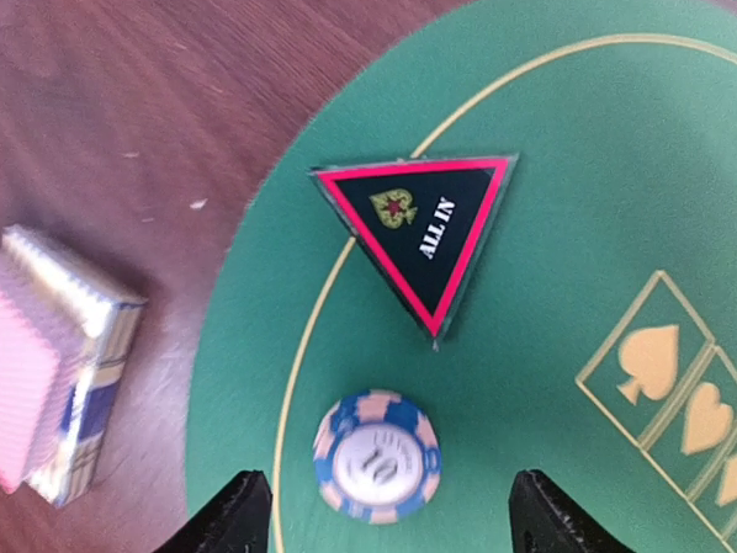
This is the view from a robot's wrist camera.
**Question:** depth of the spot at pixel (x=472, y=467)
A) 7 centimeters B) 13 centimeters
**Answer:** B) 13 centimeters

**Question:** How far does the spot at pixel (x=679, y=487) lie from the point of view of this shot?
A) 13 centimeters B) 7 centimeters
**Answer:** A) 13 centimeters

**Question:** How long would a straight line from the spot at pixel (x=472, y=467) to the spot at pixel (x=700, y=223) be?
A) 27 centimeters B) 13 centimeters
**Answer:** B) 13 centimeters

**Question:** So how far away from us is the spot at pixel (x=455, y=128) in this picture?
A) 6 centimeters B) 14 centimeters C) 64 centimeters D) 30 centimeters
**Answer:** B) 14 centimeters

**Question:** How far back from the lens is the spot at pixel (x=328, y=476)?
A) 12 centimeters B) 7 centimeters
**Answer:** A) 12 centimeters

